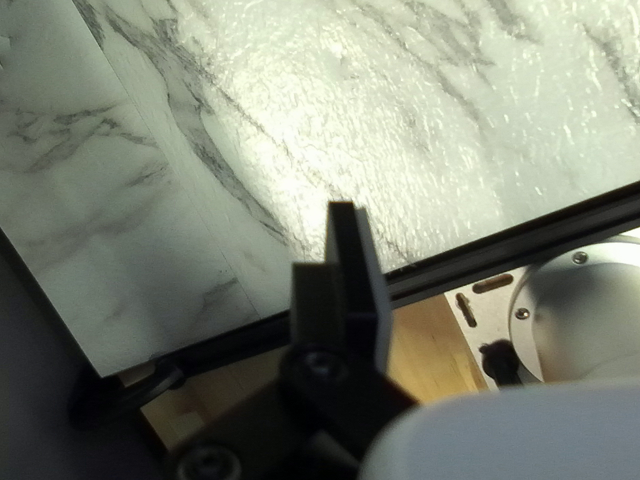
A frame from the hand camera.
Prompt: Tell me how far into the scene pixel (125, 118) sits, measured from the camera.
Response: 489 mm

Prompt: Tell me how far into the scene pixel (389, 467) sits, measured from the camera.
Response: 73 mm

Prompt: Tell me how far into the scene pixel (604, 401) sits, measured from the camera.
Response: 79 mm

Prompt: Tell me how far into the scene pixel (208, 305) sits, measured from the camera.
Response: 547 mm

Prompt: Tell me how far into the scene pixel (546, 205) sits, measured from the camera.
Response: 478 mm

